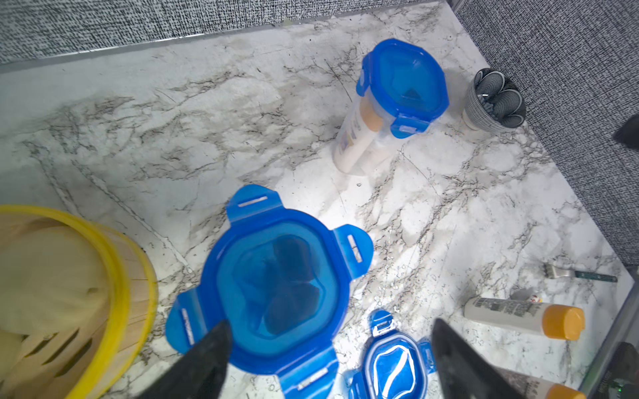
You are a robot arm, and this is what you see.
With the gripper as reference, the white bottle near (502, 313) sits to the right.
The white bottle near (502, 313) has a depth from the camera of 27 cm.
